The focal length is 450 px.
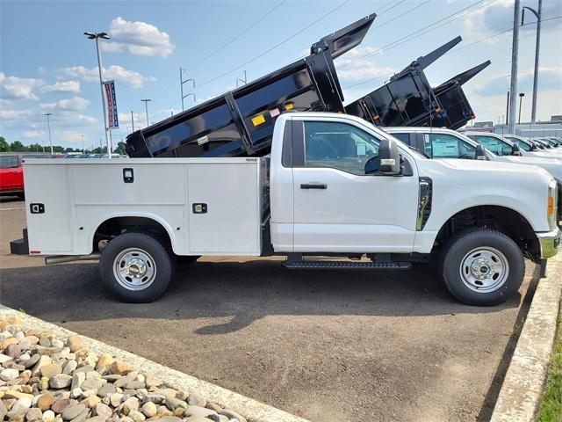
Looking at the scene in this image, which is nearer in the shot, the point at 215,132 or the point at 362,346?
the point at 362,346

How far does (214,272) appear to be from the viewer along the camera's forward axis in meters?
6.73

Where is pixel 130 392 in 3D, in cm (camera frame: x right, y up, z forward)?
(-104, -125, 311)

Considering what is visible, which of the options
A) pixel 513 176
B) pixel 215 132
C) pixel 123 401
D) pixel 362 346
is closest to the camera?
pixel 123 401

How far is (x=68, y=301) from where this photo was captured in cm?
555

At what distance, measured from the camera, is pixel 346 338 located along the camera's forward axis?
4.31 metres

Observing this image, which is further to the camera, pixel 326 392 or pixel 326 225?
pixel 326 225

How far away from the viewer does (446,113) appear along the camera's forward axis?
37.5 ft

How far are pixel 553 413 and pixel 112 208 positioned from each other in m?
4.55

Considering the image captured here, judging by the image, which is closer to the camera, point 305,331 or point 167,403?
point 167,403

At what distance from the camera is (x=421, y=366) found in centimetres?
378

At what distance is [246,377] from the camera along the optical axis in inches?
143

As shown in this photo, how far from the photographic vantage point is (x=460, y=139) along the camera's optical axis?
898 centimetres

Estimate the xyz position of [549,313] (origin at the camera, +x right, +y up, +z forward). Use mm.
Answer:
(2739, -1044, 4605)

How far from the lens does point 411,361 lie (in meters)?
3.85

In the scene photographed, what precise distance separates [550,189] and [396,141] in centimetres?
177

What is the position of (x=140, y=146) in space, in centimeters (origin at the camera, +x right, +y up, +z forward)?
(-193, 89, 619)

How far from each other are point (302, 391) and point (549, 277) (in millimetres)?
4138

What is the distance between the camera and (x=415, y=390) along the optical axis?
3402 mm

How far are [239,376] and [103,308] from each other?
2.40 meters

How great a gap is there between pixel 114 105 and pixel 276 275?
887 inches

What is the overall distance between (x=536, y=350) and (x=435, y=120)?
8.37 metres

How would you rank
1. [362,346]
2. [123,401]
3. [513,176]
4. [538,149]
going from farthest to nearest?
[538,149], [513,176], [362,346], [123,401]
